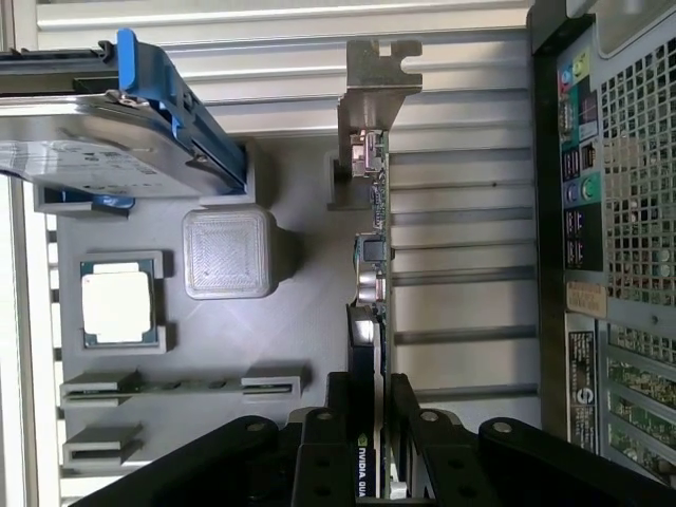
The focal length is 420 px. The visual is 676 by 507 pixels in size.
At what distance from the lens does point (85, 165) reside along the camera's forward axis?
181mm

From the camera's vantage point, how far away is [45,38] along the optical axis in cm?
27.7

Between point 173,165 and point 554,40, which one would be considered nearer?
point 173,165

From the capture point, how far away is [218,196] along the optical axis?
239 millimetres

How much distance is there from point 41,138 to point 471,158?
0.762 feet

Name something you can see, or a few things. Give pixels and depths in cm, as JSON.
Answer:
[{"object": "gpu", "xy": [373, 265], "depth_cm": 15.9}]

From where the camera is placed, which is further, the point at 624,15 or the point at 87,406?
the point at 87,406

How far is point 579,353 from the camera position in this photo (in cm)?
25.5

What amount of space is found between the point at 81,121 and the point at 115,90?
21 millimetres

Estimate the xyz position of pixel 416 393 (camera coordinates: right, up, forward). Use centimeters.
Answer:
(5.2, -8.9, 27.5)

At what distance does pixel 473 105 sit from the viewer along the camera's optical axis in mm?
274

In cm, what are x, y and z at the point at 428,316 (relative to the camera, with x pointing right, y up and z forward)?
(5.9, -3.8, 27.5)

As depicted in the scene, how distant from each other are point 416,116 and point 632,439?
22.7 cm

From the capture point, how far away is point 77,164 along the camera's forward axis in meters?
0.18

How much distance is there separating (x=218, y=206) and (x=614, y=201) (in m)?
0.21

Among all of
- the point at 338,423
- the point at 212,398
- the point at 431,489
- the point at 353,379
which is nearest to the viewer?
the point at 431,489

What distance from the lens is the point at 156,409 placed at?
0.881 feet

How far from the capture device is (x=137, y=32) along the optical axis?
0.28 metres
